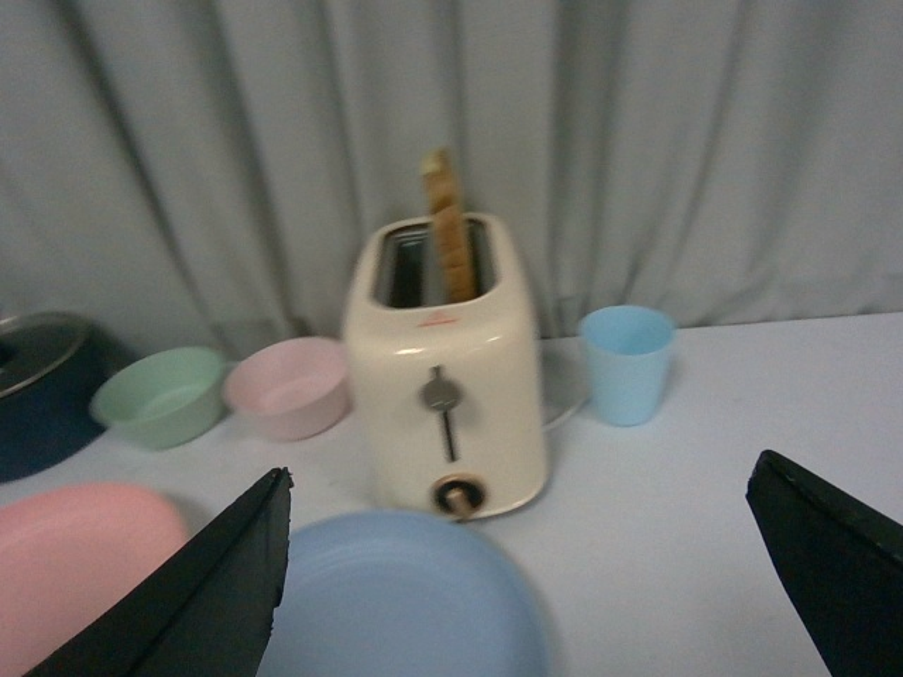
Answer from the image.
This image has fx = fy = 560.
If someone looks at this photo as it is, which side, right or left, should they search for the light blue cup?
right

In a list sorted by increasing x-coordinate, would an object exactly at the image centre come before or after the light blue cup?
before

